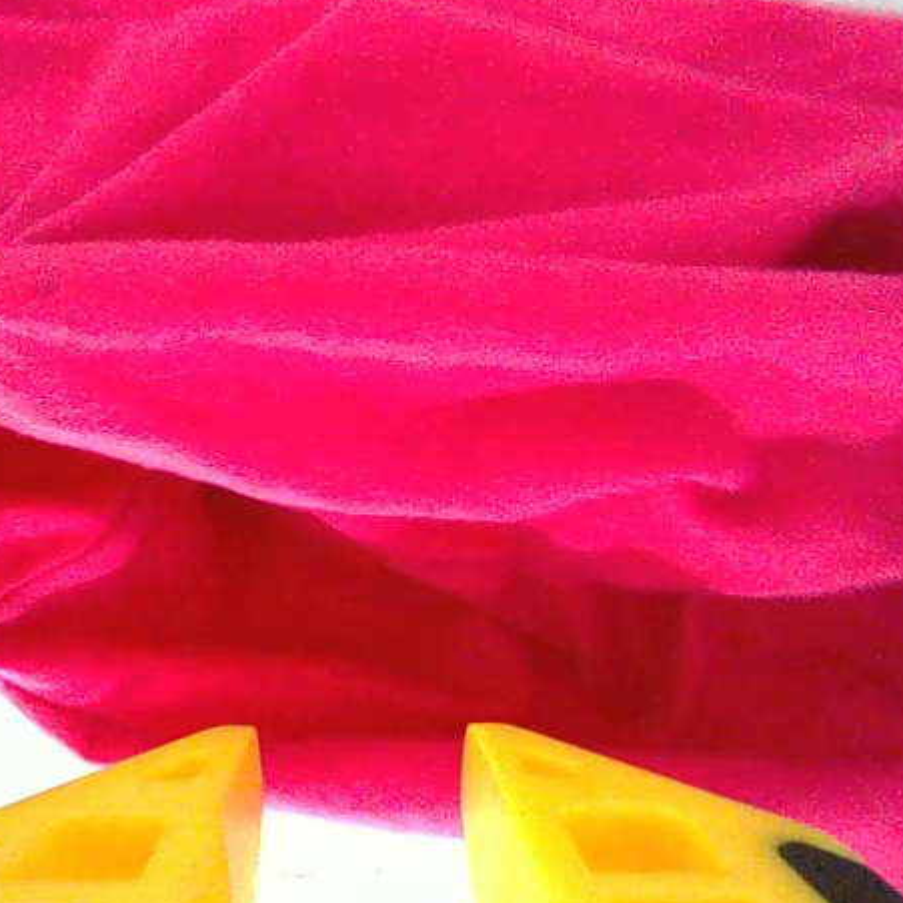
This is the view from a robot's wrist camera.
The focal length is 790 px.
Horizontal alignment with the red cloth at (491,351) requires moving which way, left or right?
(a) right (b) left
a
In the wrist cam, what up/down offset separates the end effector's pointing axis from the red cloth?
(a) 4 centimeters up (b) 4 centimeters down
a
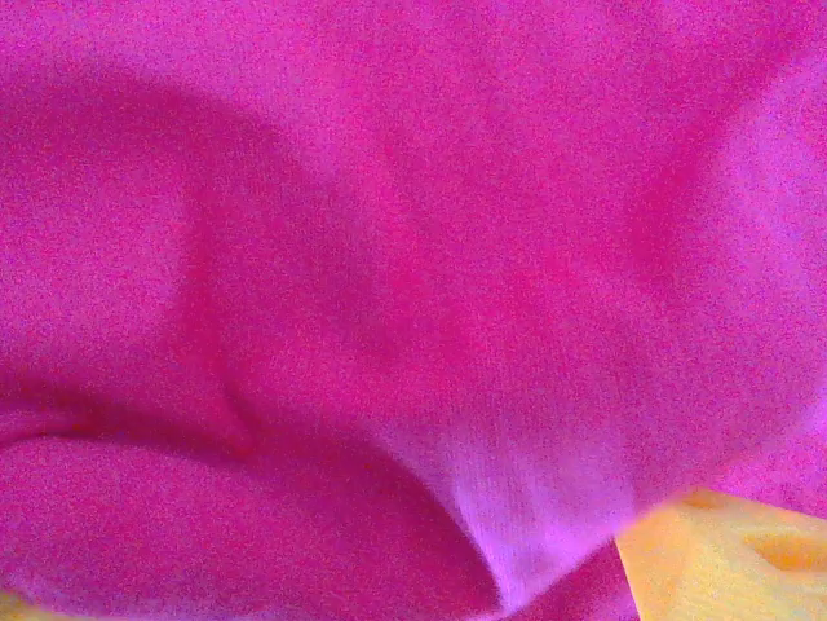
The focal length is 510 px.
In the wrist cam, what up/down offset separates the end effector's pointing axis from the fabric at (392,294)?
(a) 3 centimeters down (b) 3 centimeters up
b
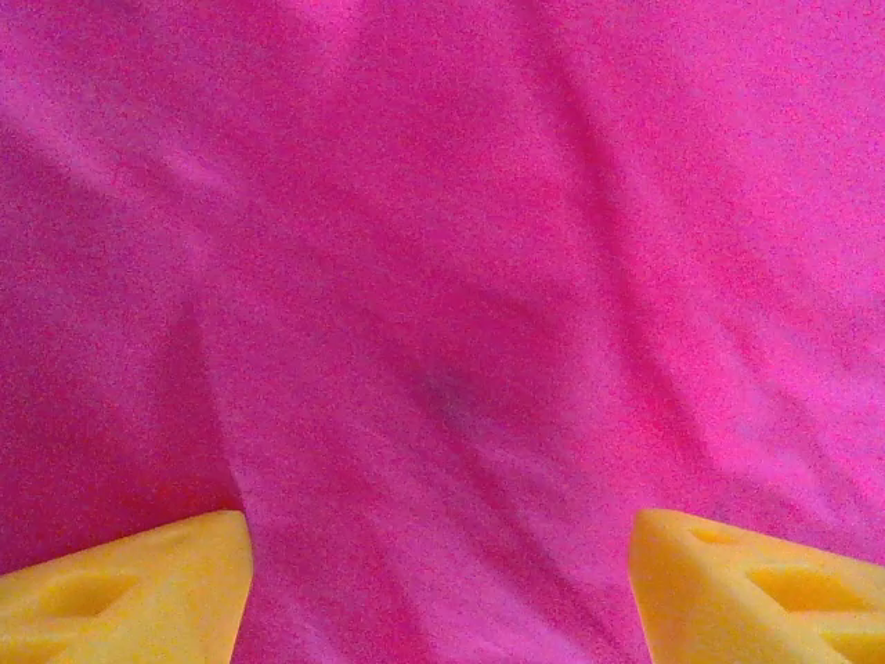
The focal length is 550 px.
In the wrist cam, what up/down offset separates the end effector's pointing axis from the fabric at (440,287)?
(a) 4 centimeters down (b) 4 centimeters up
b
